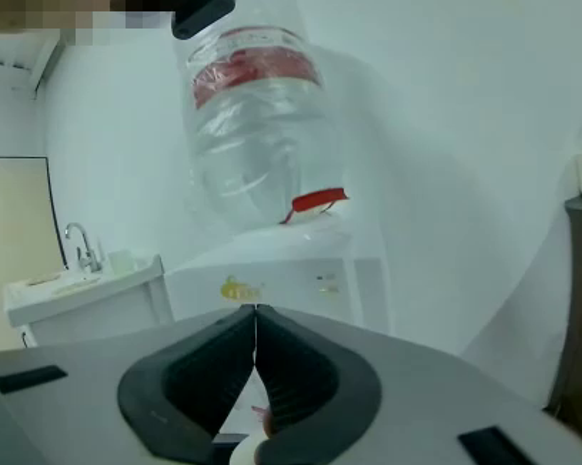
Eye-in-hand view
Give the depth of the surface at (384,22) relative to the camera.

The camera is 344 millimetres from the surface at (384,22).

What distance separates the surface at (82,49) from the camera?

Somewhere near 702 millimetres.

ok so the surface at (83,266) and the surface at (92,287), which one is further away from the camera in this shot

The surface at (83,266), it's more distant.

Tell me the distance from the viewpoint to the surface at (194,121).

It's about 264 millimetres away.

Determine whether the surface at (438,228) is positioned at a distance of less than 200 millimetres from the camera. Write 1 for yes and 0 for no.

0

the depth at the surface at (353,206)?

455 millimetres.

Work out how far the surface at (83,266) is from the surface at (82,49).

It's about 1470 millimetres.

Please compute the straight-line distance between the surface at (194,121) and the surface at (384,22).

Estimated: 487 millimetres.

